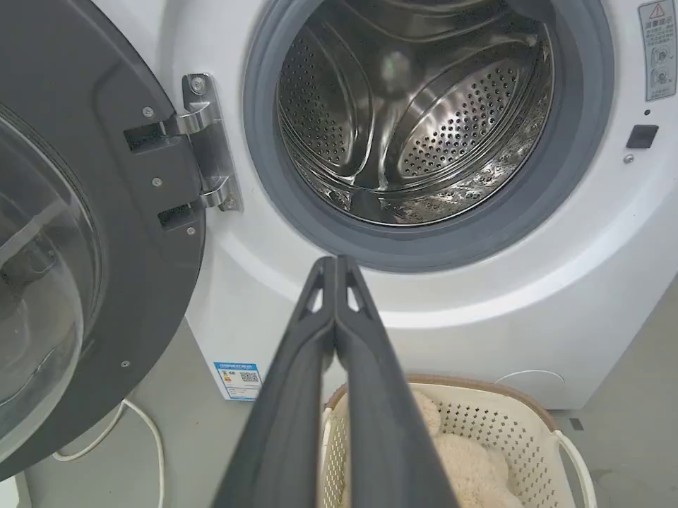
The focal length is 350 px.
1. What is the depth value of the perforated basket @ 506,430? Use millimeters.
502mm.
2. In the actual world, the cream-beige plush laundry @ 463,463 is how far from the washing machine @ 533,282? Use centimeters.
23.8cm.
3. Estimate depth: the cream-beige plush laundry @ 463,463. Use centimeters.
42.1cm.
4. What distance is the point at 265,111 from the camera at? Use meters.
0.321m.
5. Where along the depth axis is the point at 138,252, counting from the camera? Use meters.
0.309m.
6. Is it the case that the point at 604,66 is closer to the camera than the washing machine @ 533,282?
Yep.
